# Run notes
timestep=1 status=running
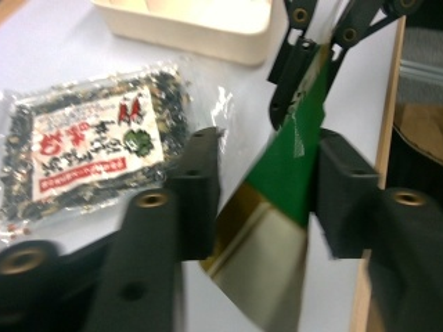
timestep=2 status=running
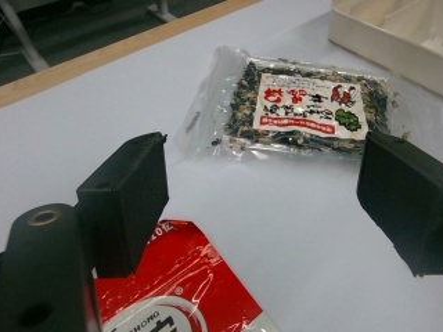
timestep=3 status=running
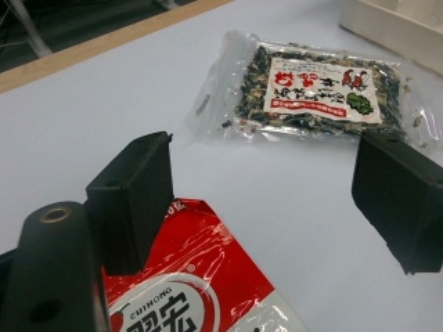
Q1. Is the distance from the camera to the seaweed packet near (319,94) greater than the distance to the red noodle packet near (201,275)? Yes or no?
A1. Yes.

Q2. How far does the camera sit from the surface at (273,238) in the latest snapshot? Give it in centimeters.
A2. Approx. 23.6 cm.

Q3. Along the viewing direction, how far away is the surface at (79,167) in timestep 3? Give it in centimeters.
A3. Approx. 28.6 cm.

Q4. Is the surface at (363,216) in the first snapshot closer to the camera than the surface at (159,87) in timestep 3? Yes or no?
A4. Yes.

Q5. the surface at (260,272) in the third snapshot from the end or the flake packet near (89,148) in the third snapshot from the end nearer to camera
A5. The surface at (260,272) in the third snapshot from the end.

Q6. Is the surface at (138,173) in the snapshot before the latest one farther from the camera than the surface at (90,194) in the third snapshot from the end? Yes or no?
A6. No.

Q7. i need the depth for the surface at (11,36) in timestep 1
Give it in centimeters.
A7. Approx. 41.6 cm.

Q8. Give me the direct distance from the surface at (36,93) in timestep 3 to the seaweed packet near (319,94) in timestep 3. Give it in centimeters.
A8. Approx. 31.4 cm.

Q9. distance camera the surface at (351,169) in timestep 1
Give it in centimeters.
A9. Approx. 8.0 cm.

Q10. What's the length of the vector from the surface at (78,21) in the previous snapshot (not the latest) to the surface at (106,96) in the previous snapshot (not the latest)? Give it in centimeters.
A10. Approx. 182.5 cm.

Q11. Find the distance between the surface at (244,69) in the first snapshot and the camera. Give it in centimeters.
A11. Approx. 35.1 cm.

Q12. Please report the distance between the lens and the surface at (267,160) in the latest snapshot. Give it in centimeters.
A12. Approx. 28.4 cm.

